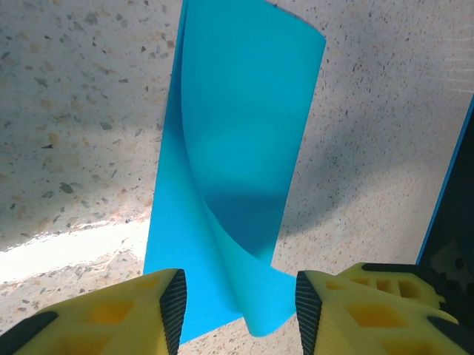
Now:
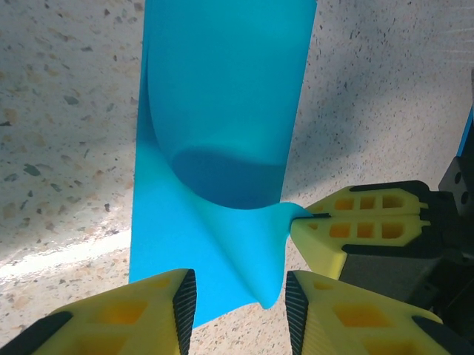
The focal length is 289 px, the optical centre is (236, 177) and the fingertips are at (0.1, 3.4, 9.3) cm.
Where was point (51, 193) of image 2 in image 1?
[80, 209]
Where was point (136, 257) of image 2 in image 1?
[149, 269]
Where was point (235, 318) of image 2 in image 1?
[233, 329]
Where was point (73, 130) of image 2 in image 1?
[105, 152]
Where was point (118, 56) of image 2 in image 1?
[149, 87]
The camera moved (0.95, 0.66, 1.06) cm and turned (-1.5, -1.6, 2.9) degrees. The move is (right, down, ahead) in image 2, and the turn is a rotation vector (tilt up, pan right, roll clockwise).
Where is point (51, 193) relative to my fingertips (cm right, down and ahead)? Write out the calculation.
In image 1: (80, 209)
Lens distortion: small
With the camera's turn undone = (80, 209) rotated by (1.5, 1.6, -2.9) degrees = (92, 208)
Shift in x = 92 - 51 = 41 px
Pixels from centre = 92 - 236 = -144 px
Depth = (focal length * move right - pixels from centre * move ahead) / shift = (289 * 0.95 - (-144) * 1.06) / 41 = (274.55 - (-152.64)) / 41 = 427.19 / 41 = 10.4 cm
Right of the camera = (x - centre x) * depth / focal length = (51 - 236) * 10.4 / 289 = -6.7 cm
Down from the camera = (y - centre y) * depth / focal length = (193 - 177) * 10.4 / 289 = 0.6 cm
From the fingertips = (right, down, depth) - fingertips = (-6.7, 0.6, 10.4) - (0.1, 3.4, 9.3) = (-6.8, -2.8, 1.1) cm
Is that point where the fingertips would close? no
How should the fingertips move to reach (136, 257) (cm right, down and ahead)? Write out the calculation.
In image 1: (149, 269)
Lens distortion: small
With the camera's turn undone = (149, 269) rotated by (1.5, 1.6, -2.9) degrees = (163, 264)
Shift in x = 163 - 136 = 27 px
Pixels from centre = 163 - 236 = -73 px
Depth = (focal length * move right - pixels from centre * move ahead) / shift = (289 * 0.95 - (-73) * 1.06) / 27 = (274.55 - (-77.38)) / 27 = 351.93 / 27 = 13.0 cm
Right of the camera = (x - centre x) * depth / focal length = (136 - 236) * 13.0 / 289 = -4.5 cm
Down from the camera = (y - centre y) * depth / focal length = (257 - 177) * 13.0 / 289 = 3.6 cm
From the fingertips = (right, down, depth) - fingertips = (-4.5, 3.6, 13.0) - (0.1, 3.4, 9.3) = (-4.6, 0.2, 3.7) cm
Is that point where the fingertips would close? no
